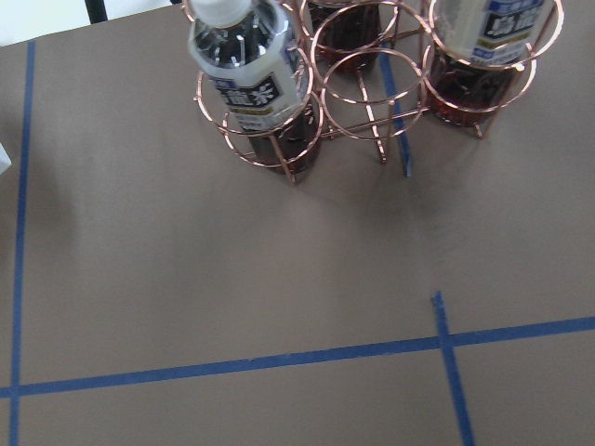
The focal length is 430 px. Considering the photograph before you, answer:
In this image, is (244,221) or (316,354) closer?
(316,354)

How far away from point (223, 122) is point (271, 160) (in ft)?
0.308

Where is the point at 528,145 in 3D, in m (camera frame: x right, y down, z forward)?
(0.205, -0.071, 0.384)

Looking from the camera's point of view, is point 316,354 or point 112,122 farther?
point 112,122

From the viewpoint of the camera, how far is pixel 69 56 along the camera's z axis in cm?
50.1

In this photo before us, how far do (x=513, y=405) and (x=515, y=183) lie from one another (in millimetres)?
183

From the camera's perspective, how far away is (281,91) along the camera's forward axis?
275mm

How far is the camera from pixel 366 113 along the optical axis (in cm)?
41.9

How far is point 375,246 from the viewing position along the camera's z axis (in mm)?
385

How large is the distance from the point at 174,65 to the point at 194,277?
236 mm

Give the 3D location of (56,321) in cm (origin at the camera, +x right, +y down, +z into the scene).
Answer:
(-23.6, 9.4, 42.1)

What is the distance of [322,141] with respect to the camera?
41.9 centimetres

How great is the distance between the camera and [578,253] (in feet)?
1.165

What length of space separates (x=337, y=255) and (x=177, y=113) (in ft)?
0.748

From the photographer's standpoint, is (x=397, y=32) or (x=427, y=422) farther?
(x=397, y=32)

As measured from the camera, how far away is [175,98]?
0.461 metres

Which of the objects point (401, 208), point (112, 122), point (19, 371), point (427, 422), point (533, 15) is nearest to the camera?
point (533, 15)

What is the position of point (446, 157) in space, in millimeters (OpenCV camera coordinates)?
(135, -62, 394)

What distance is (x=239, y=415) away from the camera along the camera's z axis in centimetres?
37.0

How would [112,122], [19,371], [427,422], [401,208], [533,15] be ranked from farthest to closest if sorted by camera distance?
[112,122] → [19,371] → [401,208] → [427,422] → [533,15]

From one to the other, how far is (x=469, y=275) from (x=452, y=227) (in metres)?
0.044

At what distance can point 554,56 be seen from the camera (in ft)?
1.314

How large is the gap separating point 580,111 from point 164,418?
45.9 cm
